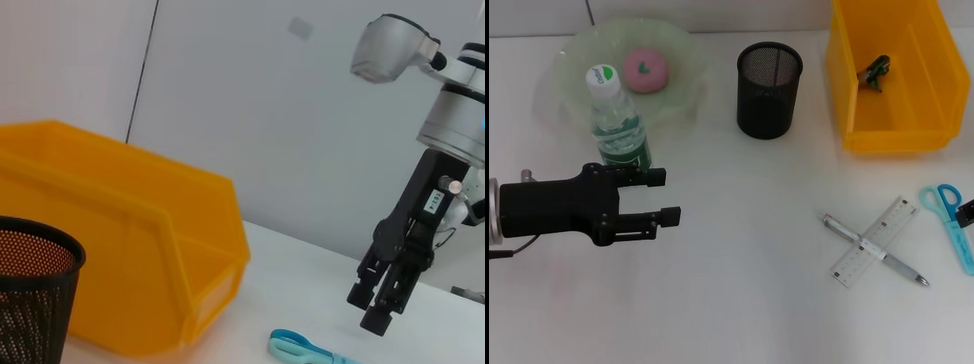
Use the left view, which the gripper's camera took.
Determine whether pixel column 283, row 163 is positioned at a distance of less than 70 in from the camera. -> yes
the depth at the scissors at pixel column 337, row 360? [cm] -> 53.7 cm from the camera.
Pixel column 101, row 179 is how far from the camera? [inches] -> It's 22.5 in away.
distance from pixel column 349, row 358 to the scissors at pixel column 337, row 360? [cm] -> Just about 3.5 cm.
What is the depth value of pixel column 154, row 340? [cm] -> It's about 44.9 cm away.
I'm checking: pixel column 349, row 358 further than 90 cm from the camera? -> no
